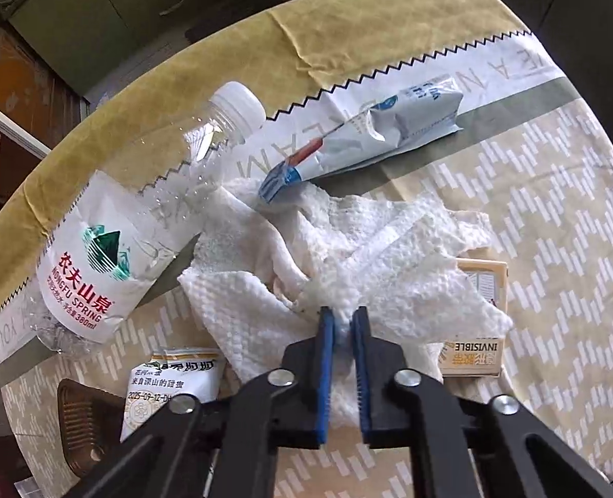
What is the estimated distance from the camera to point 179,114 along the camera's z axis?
0.188 m

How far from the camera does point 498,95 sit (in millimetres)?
166

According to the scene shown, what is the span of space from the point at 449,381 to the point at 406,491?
68 mm

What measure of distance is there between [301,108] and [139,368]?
0.178 m

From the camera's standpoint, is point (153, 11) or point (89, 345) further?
point (153, 11)

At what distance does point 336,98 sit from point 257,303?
0.429 ft

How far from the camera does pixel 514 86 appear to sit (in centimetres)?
16.5

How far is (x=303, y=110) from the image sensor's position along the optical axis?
182mm

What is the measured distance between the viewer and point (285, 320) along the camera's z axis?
0.131 metres

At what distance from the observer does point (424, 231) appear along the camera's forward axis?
13.3 cm

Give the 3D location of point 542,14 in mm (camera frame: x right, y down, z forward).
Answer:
(492, -510, 388)

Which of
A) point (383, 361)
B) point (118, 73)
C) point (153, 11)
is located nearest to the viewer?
point (383, 361)

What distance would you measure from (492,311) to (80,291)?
0.185m

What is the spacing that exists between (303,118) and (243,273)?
0.333ft

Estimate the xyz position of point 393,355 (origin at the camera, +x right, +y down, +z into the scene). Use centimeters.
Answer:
(2.6, 3.2, 8.9)

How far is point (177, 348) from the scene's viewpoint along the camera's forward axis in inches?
6.20

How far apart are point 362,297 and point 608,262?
0.168 meters

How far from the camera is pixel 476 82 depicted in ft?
0.556

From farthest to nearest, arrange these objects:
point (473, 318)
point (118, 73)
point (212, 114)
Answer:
point (118, 73)
point (212, 114)
point (473, 318)

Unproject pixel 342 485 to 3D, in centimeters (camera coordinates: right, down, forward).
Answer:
(1.5, 12.6, 13.2)

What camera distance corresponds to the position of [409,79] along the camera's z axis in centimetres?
17.5

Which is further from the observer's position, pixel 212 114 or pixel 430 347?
pixel 212 114
